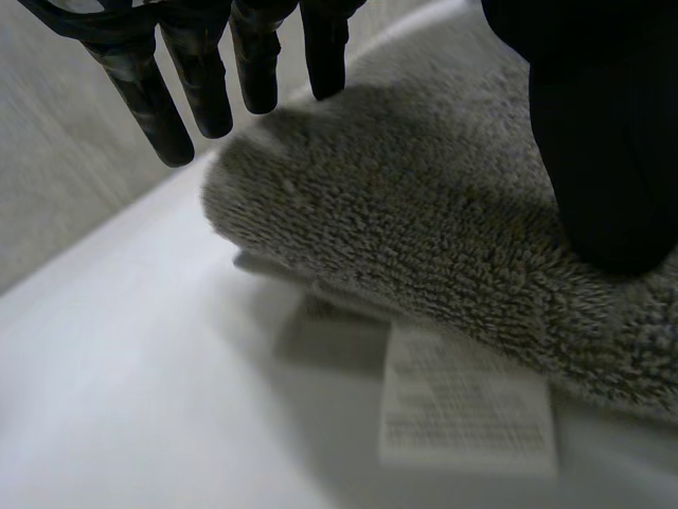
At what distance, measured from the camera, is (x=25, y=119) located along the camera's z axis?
490 millimetres

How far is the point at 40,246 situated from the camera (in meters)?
0.524

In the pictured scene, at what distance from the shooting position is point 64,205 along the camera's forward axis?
0.530 metres

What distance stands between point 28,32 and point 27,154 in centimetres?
13.8

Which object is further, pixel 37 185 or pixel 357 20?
pixel 357 20

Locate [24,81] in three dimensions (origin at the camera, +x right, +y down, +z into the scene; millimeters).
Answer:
(-369, -207, 483)

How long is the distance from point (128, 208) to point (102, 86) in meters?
0.157

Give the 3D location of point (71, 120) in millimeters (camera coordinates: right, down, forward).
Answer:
(-336, -172, 516)

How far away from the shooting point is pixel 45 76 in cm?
49.2

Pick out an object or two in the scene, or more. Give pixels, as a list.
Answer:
- towel [425, 223]
- white label [465, 408]

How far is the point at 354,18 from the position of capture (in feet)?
2.352

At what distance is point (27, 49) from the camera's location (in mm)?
478

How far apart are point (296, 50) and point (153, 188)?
31.6cm

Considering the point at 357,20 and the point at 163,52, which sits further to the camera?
the point at 357,20

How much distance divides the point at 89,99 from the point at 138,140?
7.2 cm

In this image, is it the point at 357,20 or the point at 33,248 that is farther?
the point at 357,20

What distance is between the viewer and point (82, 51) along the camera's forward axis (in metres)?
0.508

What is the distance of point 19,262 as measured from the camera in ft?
1.689
